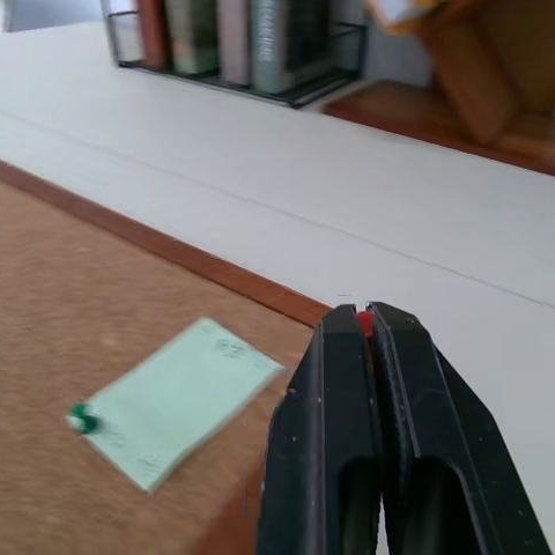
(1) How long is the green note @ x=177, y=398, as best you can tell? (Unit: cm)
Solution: 7.5
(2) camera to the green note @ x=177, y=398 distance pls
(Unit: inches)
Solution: 7.5
